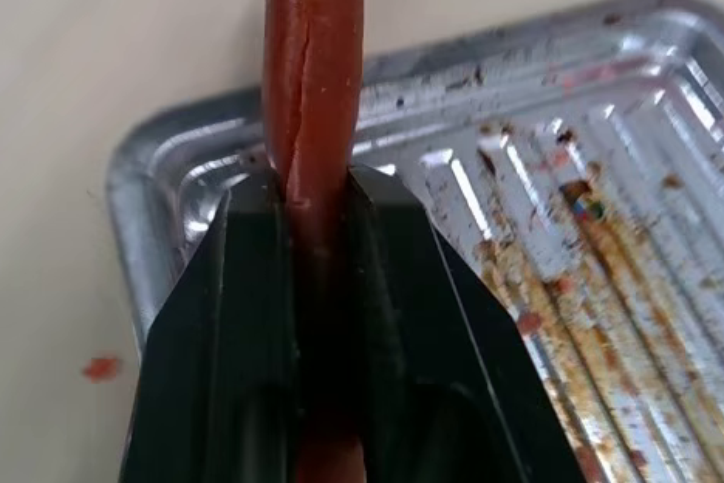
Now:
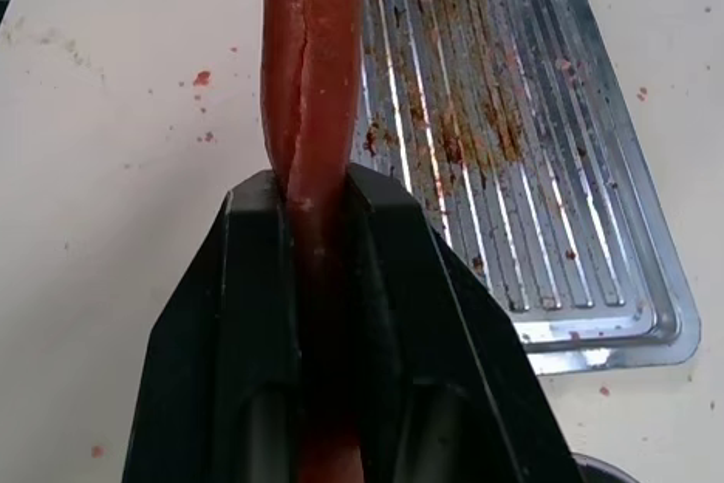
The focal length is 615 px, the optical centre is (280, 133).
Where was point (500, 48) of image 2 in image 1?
out of view
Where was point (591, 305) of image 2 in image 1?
out of view
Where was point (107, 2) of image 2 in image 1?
out of view
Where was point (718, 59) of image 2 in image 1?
out of view
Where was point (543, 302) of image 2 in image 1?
out of view
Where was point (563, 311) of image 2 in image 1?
out of view
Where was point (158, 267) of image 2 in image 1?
out of view
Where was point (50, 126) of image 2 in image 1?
out of view
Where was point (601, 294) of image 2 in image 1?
out of view
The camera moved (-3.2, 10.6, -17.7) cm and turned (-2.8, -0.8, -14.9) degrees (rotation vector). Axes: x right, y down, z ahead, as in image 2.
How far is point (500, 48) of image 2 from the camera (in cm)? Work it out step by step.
Match in image 1: out of view, so can't triangulate
Depth ≈ 27.2 cm
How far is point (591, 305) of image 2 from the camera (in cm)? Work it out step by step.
Match in image 1: out of view, so can't triangulate
Depth ≈ 22.5 cm
